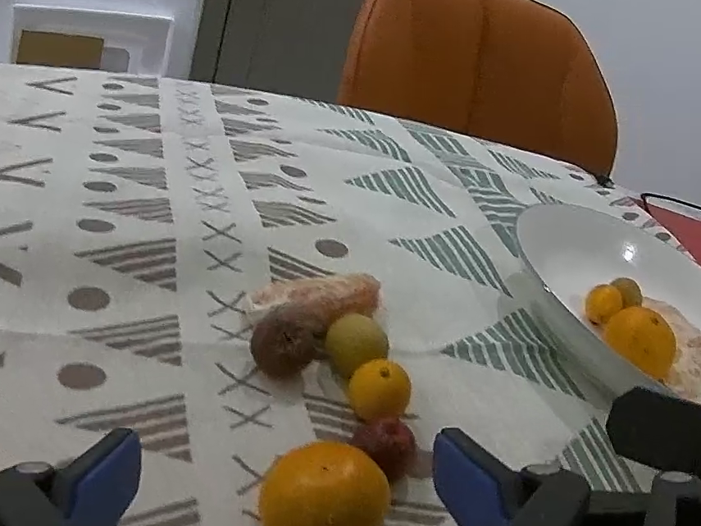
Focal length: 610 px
1. Would a camera move just long enough to touch the yellow lemon-like fruit at column 639, row 332 be too short to touch the orange at column 325, row 499?
No
2. If you crop this photo from the top edge downward, is the brownish round fruit at column 284, row 340 the last of the two to be cut away, compared with the orange at column 325, row 499?
No
3. Suppose someone mistakenly exchanged the positions of the yellow lemon-like fruit at column 639, row 332 and the brownish round fruit at column 284, row 340. Would the yellow lemon-like fruit at column 639, row 332 end up on the right or left of the brownish round fruit at column 284, row 340 from this camera's view?
Left
4. Suppose you skip the orange at column 325, row 499 except when it is farther from the camera than the yellow lemon-like fruit at column 639, row 332. Do you skip the orange at column 325, row 499?
Yes
5. If this photo were rotated 180 degrees, which side of the orange at column 325, row 499 would the yellow lemon-like fruit at column 639, row 332 be on: left or right?
Left
6. Suppose the image is a map with north at the bottom. Is the yellow lemon-like fruit at column 639, row 332 north of the orange at column 325, row 499?
No
